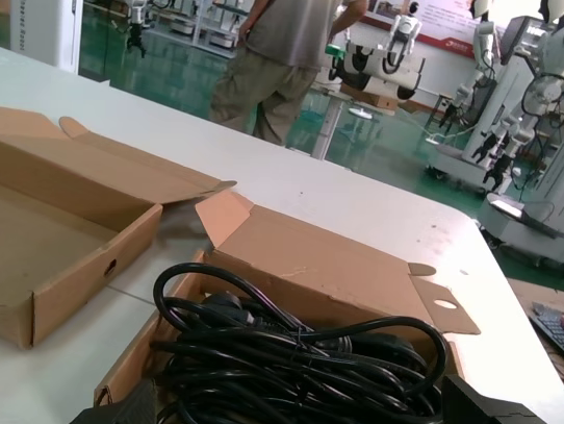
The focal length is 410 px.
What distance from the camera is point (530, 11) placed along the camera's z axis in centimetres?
386.7

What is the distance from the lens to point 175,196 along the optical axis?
47.9 cm

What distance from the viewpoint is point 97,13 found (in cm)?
448.0

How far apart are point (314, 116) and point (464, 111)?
136.8cm

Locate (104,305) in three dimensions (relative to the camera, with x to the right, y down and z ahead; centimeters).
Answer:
(-15.5, 8.2, 35.4)

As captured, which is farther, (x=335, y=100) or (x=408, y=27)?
(x=408, y=27)

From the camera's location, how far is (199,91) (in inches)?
139.79

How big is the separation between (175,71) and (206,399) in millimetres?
3987

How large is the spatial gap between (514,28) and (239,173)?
4.00m

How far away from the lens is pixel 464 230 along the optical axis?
72.7cm

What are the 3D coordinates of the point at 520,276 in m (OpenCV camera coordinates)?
(1.068, 0.288, 1.797)

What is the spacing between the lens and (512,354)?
44.9 centimetres

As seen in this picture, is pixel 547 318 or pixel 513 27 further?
pixel 513 27

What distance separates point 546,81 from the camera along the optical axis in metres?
1.72

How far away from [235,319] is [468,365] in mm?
270

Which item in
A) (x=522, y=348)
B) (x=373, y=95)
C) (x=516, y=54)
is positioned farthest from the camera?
(x=516, y=54)

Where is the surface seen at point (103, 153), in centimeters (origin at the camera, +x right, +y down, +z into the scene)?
(-25.9, -8.5, 59.3)

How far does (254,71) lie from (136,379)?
145.0 centimetres

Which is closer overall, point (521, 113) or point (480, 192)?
point (521, 113)

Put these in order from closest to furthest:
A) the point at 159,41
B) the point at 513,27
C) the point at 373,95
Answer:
the point at 373,95 → the point at 513,27 → the point at 159,41

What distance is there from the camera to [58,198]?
0.45 metres

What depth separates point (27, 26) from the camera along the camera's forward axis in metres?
1.90

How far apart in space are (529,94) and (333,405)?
1901 millimetres
